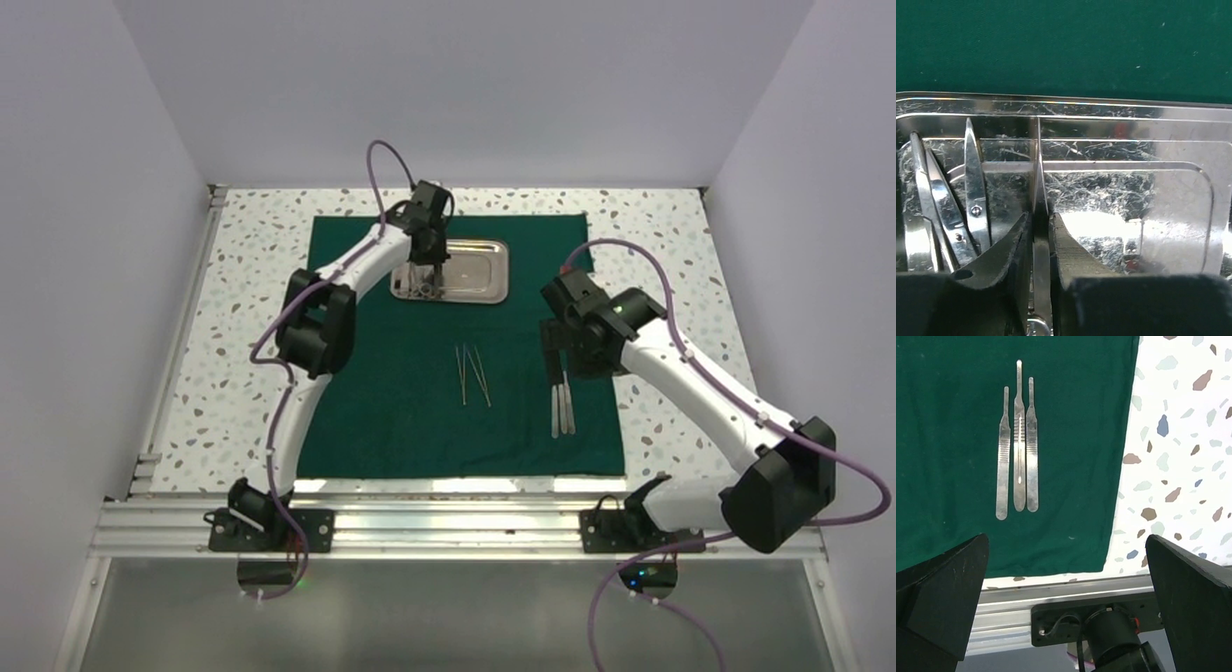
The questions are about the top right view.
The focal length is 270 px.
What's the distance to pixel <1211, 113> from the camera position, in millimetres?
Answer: 163 millimetres
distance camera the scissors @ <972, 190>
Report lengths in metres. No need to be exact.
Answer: 0.14 metres
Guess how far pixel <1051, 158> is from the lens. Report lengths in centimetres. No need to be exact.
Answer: 15 centimetres
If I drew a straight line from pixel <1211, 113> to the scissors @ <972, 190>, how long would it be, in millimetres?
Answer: 144 millimetres
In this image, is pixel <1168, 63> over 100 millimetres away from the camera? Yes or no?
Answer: yes
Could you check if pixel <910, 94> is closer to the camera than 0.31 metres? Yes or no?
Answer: yes
